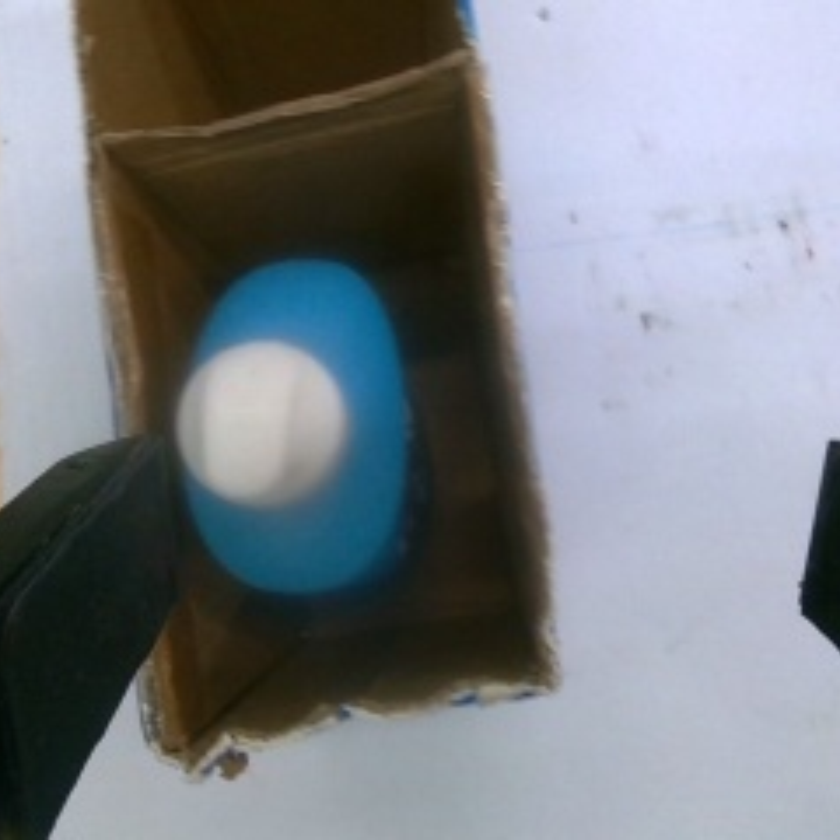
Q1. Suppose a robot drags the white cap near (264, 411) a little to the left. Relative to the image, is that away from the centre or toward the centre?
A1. Away from the centre.

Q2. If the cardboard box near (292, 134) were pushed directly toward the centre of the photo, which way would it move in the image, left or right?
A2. Right.

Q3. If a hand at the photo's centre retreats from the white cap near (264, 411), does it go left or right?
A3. Right.

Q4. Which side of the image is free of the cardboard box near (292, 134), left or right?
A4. Right.

